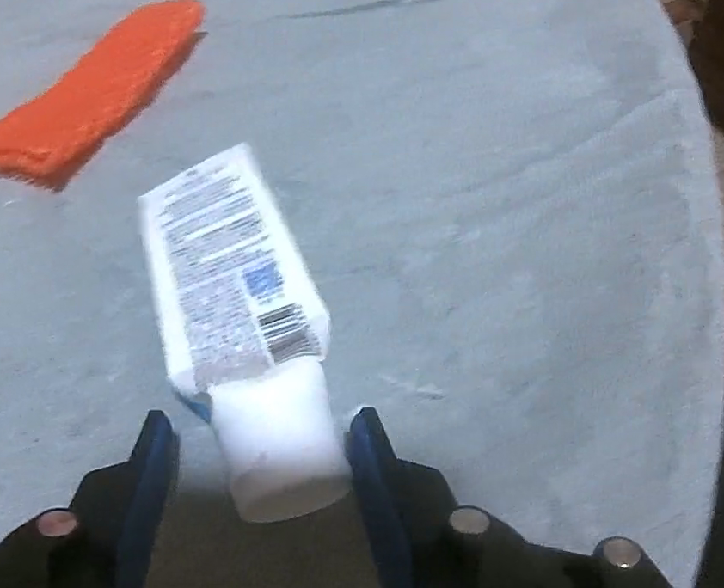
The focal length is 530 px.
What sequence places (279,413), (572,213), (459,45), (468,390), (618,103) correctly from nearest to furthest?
(279,413) < (468,390) < (572,213) < (618,103) < (459,45)

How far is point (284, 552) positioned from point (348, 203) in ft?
0.372

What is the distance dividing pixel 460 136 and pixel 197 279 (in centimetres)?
11.4

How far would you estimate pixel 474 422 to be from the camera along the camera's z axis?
0.128m

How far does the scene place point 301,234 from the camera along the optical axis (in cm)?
17.1

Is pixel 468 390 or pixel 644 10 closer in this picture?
pixel 468 390

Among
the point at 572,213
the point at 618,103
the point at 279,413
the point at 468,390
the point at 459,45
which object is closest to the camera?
the point at 279,413

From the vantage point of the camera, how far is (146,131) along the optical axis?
21.5cm

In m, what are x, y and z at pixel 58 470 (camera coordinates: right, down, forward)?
(-0.084, 0.052, 0.126)

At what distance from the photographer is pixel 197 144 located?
8.08 inches

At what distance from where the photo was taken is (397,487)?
8.9 centimetres

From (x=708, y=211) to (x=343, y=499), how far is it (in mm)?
141

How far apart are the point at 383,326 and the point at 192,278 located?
5.8 centimetres

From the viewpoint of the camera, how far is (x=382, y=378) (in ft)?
0.457

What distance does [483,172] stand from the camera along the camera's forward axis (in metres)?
0.184

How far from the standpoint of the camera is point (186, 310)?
14.3 cm

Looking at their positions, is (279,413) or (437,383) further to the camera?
(437,383)

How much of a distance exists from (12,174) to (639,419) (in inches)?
10.35

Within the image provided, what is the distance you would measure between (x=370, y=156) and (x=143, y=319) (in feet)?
0.329

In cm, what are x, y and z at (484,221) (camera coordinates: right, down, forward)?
(4.1, -2.3, 17.0)

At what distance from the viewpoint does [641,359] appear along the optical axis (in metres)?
0.123

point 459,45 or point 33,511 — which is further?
point 459,45

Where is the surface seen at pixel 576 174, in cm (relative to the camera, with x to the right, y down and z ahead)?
(7.8, -4.1, 17.4)
